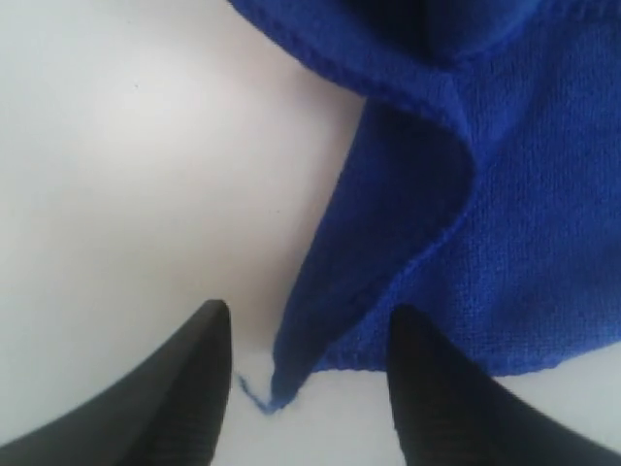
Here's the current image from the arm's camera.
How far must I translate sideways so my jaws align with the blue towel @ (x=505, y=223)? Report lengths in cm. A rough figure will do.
6 right
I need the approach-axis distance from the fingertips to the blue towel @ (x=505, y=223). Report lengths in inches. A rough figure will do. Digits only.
1
